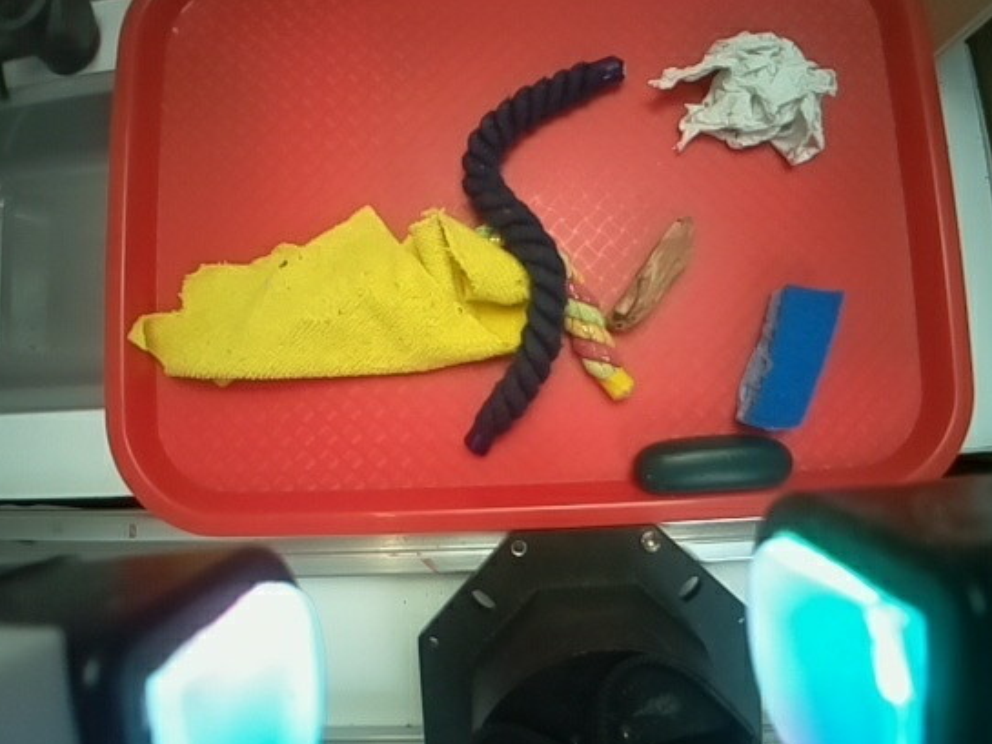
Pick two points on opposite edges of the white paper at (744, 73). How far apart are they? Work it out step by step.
Physical size ≈ 5.5 cm
Opposite edges: (735, 148), (750, 32)
Apparent size = √((750 - 735)² + (148 - 32)²) = 117 px
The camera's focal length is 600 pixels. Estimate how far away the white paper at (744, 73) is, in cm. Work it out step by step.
Depth = focal length · physical size / apparent size = 600 · 5.5 / 117 = 28.2 cm
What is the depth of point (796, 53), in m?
0.283
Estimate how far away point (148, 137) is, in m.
0.292
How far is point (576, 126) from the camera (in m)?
0.302
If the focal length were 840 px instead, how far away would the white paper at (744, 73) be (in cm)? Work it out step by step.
Depth = focal length · physical size / apparent size = 840 · 5.5 / 117 = 39.5 cm
